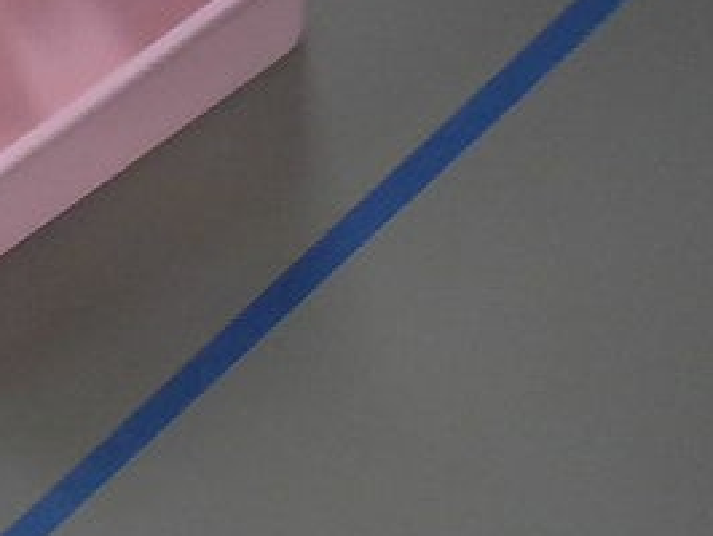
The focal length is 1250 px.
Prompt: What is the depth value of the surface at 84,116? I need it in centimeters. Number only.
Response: 29.7

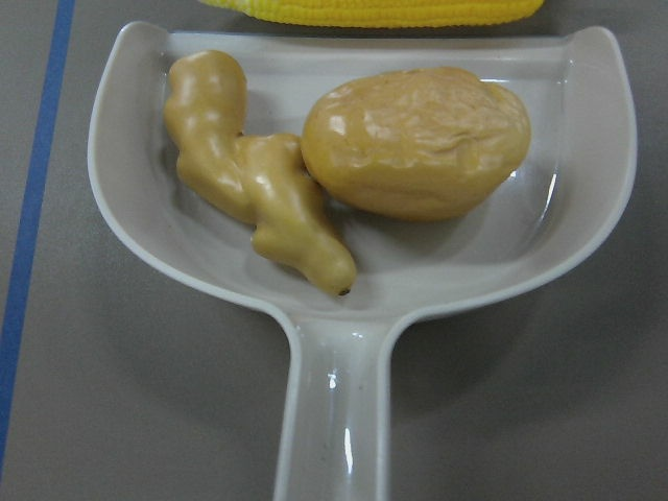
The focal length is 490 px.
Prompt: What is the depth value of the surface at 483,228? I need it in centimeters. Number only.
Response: 22.7

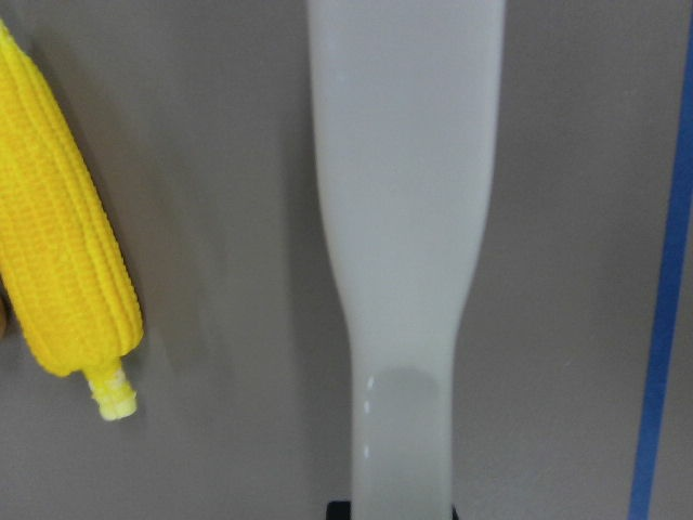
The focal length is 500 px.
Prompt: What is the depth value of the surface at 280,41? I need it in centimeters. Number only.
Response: 23.2

